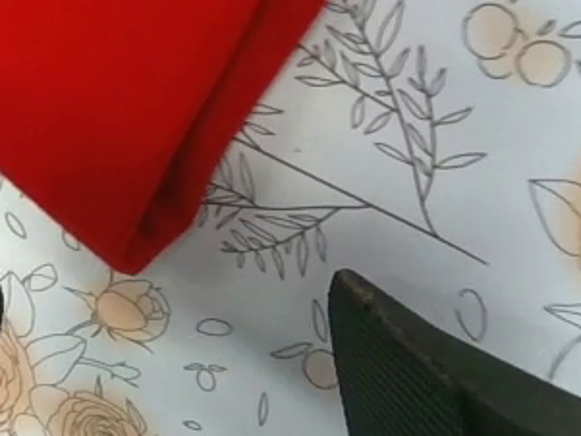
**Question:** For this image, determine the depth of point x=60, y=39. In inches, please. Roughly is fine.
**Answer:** About 6 inches

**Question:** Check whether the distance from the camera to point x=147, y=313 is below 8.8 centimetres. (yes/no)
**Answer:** No

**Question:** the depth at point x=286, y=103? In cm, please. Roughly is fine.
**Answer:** About 15 centimetres

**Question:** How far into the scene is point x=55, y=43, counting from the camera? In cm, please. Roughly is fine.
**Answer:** About 14 centimetres

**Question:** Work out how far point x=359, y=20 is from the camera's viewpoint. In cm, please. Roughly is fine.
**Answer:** About 14 centimetres

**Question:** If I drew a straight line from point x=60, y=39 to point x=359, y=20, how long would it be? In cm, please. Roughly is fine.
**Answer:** About 6 centimetres

